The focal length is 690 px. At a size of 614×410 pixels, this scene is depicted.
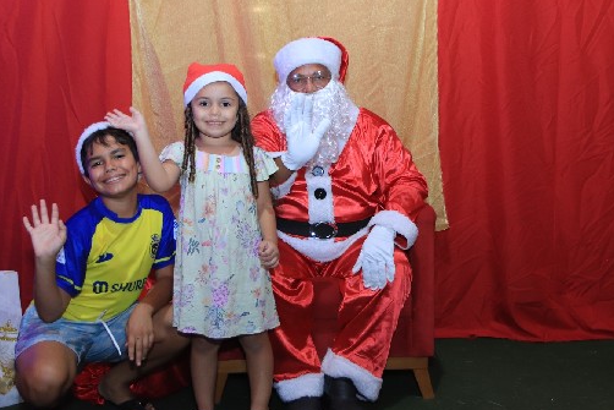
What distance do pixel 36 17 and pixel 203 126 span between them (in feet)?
3.63

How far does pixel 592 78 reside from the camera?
303 centimetres

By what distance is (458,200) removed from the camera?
3.12 metres

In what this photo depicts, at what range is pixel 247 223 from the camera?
7.00 ft

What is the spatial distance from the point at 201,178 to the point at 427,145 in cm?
124

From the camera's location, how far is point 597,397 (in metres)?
2.44

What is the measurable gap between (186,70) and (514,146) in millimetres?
1472

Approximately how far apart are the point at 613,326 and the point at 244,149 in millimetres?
1950

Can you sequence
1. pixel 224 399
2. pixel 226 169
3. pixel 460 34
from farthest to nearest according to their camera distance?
pixel 460 34, pixel 224 399, pixel 226 169

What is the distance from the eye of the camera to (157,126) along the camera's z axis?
114 inches

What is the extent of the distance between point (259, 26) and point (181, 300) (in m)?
1.33

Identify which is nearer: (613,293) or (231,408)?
(231,408)

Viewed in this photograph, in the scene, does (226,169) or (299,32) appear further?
(299,32)

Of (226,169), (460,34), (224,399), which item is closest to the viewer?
(226,169)

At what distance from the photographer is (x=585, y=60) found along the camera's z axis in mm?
3020

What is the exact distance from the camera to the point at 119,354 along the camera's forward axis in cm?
231

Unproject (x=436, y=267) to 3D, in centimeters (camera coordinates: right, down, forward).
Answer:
(59, 29, 315)

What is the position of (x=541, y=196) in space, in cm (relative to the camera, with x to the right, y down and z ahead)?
(105, -4, 310)

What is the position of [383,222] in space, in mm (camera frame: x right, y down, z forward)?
(267, 60, 2394)

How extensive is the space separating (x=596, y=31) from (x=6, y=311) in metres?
2.65

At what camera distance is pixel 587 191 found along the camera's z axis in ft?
10.2

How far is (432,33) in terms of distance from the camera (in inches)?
117

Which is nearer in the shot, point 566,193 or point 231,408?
point 231,408
